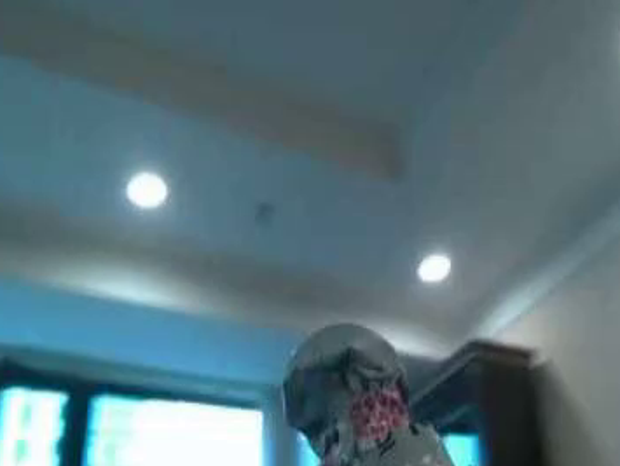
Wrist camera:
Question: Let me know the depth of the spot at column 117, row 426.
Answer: 3.70 m

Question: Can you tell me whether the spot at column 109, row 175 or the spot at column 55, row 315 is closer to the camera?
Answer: the spot at column 109, row 175

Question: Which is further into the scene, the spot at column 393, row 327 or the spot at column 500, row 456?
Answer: the spot at column 393, row 327

